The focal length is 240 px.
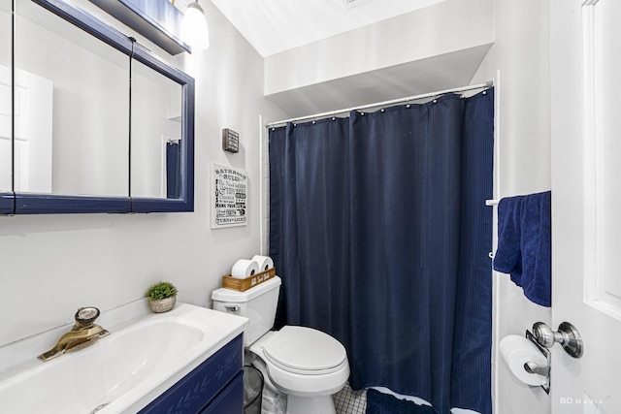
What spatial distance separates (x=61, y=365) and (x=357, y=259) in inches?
52.9

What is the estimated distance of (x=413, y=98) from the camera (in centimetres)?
141

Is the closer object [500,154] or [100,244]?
[100,244]

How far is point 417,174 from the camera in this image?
4.75 feet

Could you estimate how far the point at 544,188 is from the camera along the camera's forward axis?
79 centimetres

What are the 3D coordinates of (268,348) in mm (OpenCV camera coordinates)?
(-221, 740, 1272)

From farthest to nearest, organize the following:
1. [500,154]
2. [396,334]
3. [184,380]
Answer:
[396,334]
[500,154]
[184,380]

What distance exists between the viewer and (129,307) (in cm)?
93

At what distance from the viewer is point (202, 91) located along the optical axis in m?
1.25

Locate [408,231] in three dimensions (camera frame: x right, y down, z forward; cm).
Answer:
(59, 15, 147)

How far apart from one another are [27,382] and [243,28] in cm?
180

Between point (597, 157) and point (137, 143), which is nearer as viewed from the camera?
point (597, 157)

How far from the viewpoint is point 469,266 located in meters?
1.34

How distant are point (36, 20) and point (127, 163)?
0.44 meters

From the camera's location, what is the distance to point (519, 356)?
2.43 feet

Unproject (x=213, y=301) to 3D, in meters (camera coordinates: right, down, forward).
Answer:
(-0.51, 0.49, 1.28)

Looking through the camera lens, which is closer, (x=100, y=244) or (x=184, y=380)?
(x=184, y=380)

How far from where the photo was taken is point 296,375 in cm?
113

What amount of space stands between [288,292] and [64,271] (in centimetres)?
121

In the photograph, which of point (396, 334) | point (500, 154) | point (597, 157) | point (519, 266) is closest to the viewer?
point (597, 157)

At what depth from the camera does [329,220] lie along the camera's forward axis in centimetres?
163

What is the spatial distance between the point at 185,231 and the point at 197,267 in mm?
196

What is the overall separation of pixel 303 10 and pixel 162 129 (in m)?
1.02
